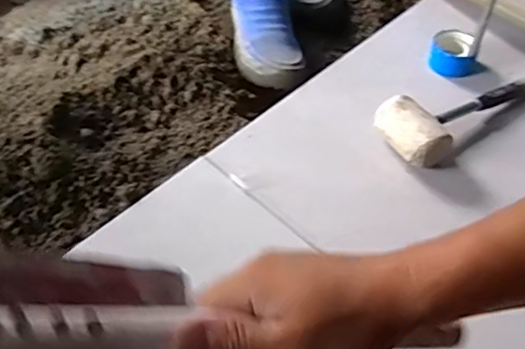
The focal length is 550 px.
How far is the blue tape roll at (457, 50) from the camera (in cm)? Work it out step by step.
Opposite edges: (428, 66), (482, 66)
Real size: about 9.3 cm
Size in the image = 482 - 428 = 54 px
Distance = focal length * real size / size in the image = 550 * 9.3 / 54 = 94.7 cm
